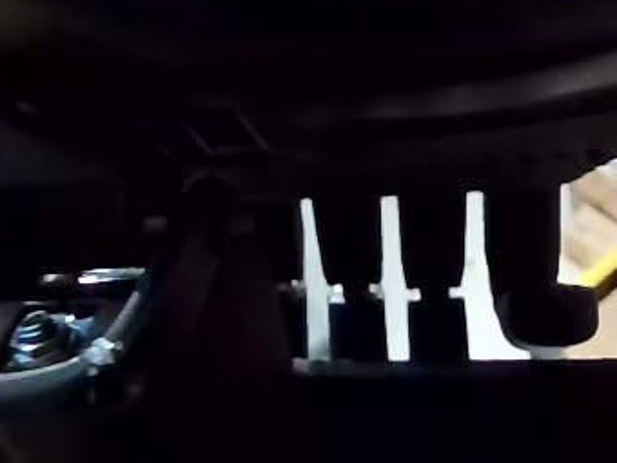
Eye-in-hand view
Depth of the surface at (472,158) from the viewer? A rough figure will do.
Its depth is about 3 in.
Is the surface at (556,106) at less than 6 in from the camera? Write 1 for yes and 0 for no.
1
